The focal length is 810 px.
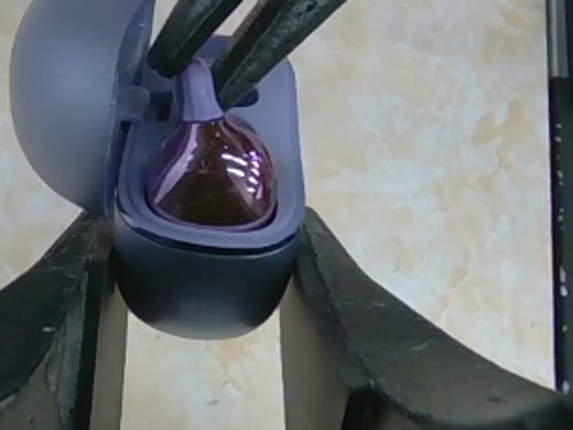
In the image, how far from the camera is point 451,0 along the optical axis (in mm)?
550

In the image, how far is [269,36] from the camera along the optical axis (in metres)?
0.107

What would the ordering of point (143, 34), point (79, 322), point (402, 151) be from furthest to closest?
point (402, 151), point (143, 34), point (79, 322)

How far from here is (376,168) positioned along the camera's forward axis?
47.8cm

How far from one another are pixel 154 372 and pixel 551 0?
1.256 feet

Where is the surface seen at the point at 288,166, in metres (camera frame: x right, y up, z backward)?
(0.000, 0.007, -0.121)

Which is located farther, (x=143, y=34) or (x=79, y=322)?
(x=143, y=34)

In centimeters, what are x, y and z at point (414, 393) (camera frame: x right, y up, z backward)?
(1.1, -1.5, -7.2)

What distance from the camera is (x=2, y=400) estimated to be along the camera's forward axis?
0.062 meters

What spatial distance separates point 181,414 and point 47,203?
123 mm

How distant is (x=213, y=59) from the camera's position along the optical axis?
0.114m

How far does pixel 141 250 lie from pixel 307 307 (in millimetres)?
23

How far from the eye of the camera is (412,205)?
18.67 inches

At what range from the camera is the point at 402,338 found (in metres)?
0.089

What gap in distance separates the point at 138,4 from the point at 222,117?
21 mm

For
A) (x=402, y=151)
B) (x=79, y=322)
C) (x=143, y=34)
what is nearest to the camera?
(x=79, y=322)

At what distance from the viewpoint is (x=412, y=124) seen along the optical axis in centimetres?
49.8

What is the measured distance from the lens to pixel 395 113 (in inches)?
19.56

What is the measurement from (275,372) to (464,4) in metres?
0.290

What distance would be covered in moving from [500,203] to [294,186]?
0.394 metres

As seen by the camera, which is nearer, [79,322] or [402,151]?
[79,322]

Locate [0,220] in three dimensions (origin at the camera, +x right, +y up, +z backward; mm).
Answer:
(-144, -3, -398)
